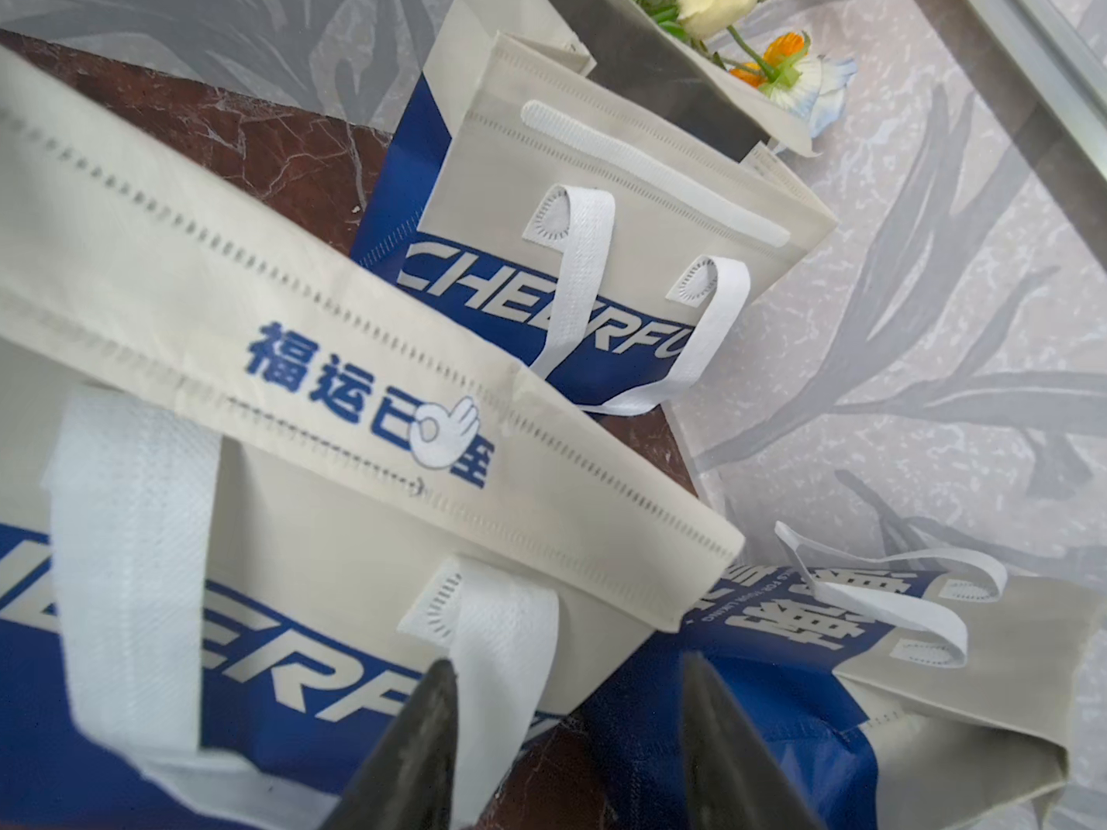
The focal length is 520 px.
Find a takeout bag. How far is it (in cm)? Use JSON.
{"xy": [591, 209], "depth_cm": 22.3}
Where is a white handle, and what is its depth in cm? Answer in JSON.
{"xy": [131, 473], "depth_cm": 10.0}
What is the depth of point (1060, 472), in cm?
37.6
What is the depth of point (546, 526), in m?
0.125
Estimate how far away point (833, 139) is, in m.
0.474
